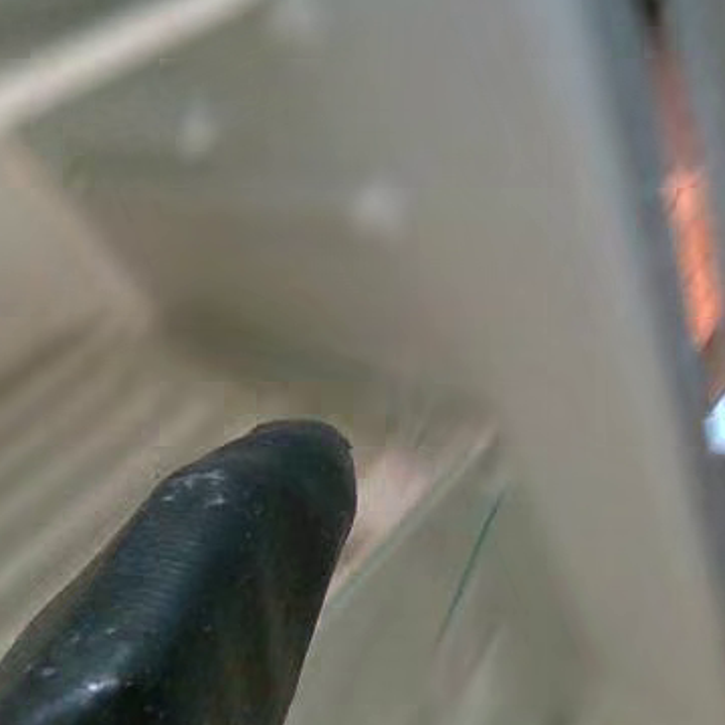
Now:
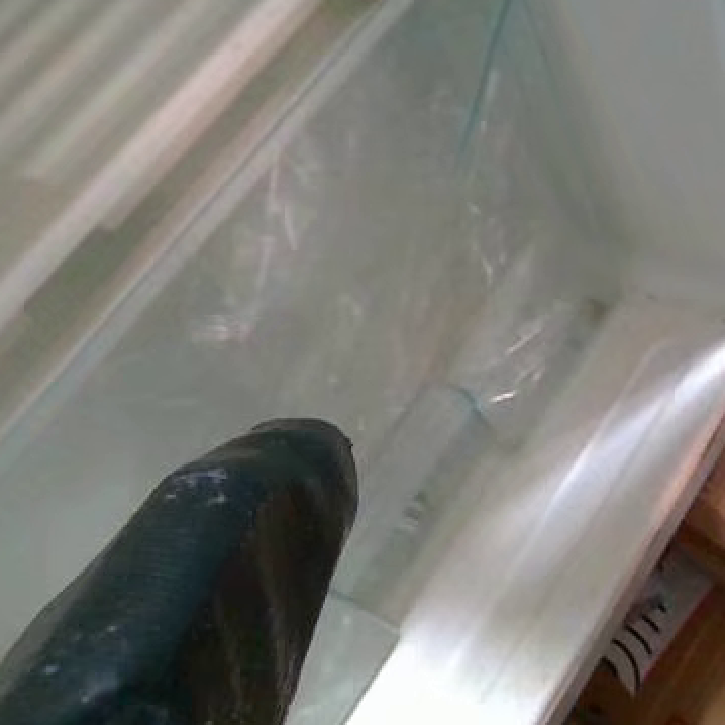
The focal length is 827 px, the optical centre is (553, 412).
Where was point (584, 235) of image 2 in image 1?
[547, 676]
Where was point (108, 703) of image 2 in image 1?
on the gripper
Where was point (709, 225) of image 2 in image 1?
[662, 680]
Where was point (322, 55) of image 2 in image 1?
hidden
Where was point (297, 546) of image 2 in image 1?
on the gripper
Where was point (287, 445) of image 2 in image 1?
on the gripper
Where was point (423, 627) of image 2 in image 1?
out of view
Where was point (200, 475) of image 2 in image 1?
on the gripper
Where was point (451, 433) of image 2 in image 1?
out of view
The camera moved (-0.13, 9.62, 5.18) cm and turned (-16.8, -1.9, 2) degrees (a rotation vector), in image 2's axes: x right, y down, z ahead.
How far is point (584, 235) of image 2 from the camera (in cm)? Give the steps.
Match in image 1: (547, 676)
Lens distortion: small
Corrected for the turn = (547, 676) rotated by (16.8, 1.9, -2) degrees = (579, 425)
Disparity in y = 425 - 235 = 190 px
Pixels from centre = 425 - 412 = 13 px
Depth = (focal length · move down - pixels from centre · move ahead) / disparity = (827 · 9.62 - 13 · 5.18) / 190 = (7955.74 - 67.34) / 190 = 7888.4 / 190 = 41.5 cm
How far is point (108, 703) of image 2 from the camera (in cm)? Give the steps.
Match in image 1: it moves with the camera, so can't triangulate
Estimated depth ≈ 5.5 cm
